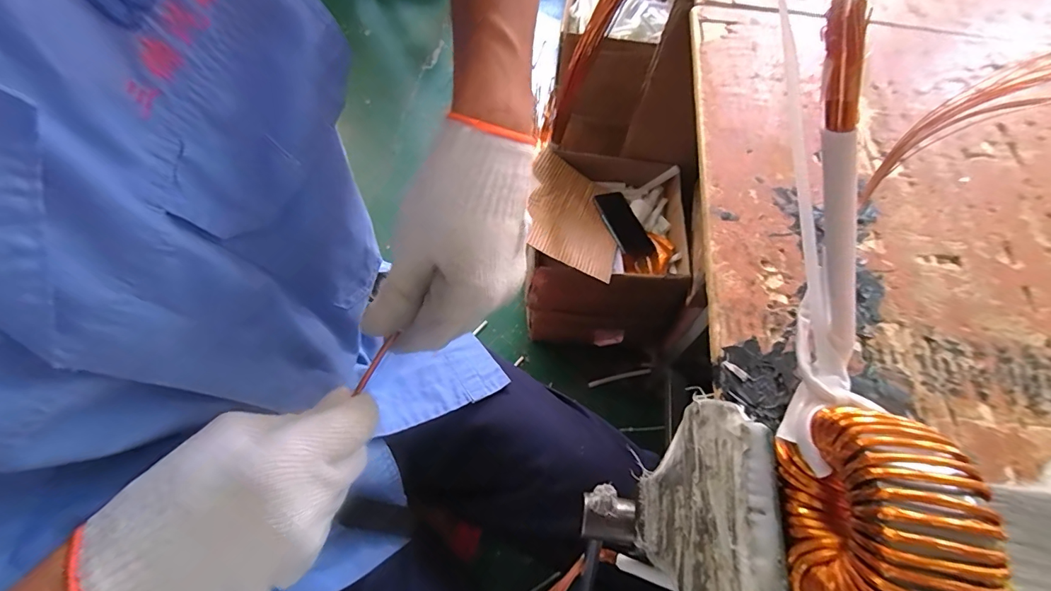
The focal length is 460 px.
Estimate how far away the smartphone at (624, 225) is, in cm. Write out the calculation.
Edge pixels: (604, 193), (643, 257)
Real size across the view ≈ 16.5 cm
Size in pixels = sqrt((643 - 604)^2 + (257 - 193)^2) = 75 px
Distance from the camera = focal length * real size / size in pixels = 460 * 16.5 / 75 = 101.2 cm
